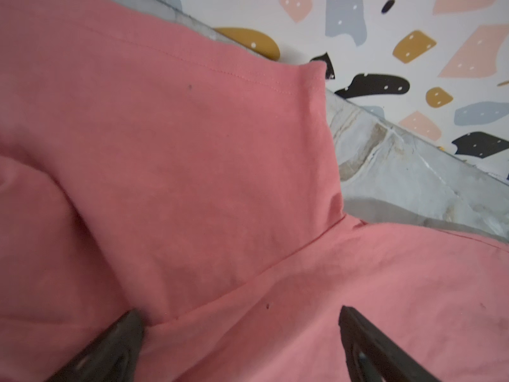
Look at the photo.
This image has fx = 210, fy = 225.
Before approaching the cloth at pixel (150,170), how far must I move horizontally and vertically to be lined up?
A) right 4.2 centimetres, down 5.2 centimetres B) right 4.2 centimetres, up 5.2 centimetres C) left 4.2 centimetres, down 5.2 centimetres D) left 4.2 centimetres, up 5.2 centimetres

D)

Looking down the gripper's axis, how far ahead of the tips is the cloth?
A) 1.6 centimetres B) 2.6 centimetres C) 4.0 centimetres

C)

